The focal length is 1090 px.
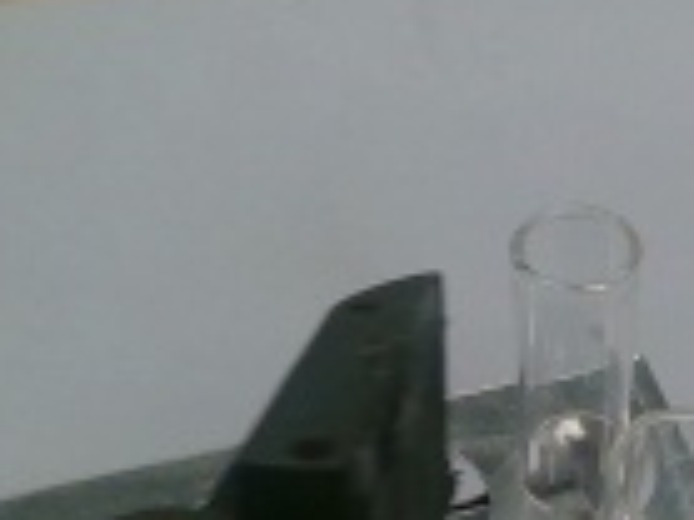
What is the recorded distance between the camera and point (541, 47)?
342 mm

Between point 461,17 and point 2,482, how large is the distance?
0.657 feet

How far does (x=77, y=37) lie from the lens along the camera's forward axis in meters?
0.35

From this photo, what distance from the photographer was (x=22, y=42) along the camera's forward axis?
1.165 feet

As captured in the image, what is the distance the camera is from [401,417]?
88 mm

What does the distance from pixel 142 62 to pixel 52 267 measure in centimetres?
8.5

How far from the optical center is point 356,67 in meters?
0.34

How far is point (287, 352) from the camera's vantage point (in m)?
0.26

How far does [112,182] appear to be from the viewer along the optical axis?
0.31 m

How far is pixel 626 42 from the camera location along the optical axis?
34.1 centimetres

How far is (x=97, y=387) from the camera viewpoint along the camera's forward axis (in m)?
0.26

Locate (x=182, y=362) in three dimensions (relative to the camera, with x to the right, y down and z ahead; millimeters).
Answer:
(-36, 24, 261)

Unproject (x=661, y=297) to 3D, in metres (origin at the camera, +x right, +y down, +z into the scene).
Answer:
(0.079, 0.009, 0.265)

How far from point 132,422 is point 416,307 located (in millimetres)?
157

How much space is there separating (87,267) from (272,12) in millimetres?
117

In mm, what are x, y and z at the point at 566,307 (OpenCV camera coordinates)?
(23, 5, 112)
